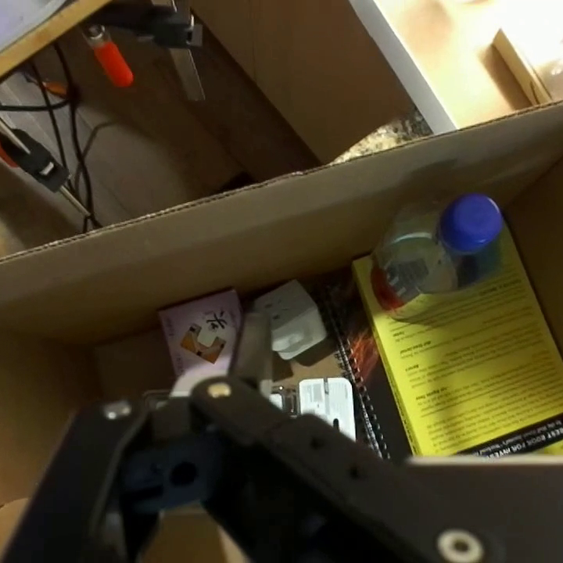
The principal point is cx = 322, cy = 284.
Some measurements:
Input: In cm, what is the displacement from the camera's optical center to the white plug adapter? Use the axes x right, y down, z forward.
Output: (-3.0, 1.7, 47.1)
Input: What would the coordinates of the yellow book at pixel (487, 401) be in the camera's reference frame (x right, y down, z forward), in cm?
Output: (13.5, 9.7, 47.0)
